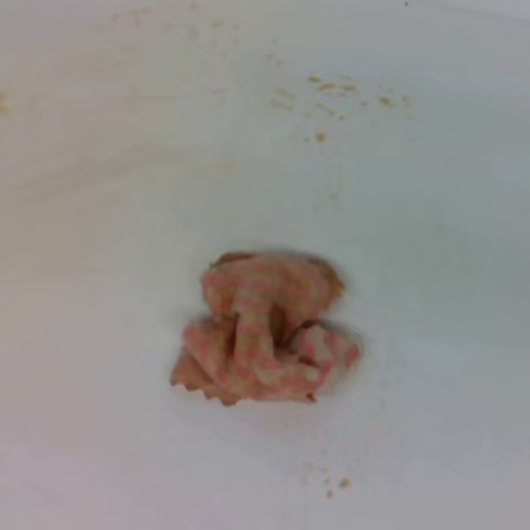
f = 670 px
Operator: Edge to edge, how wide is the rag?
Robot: 8.5 cm
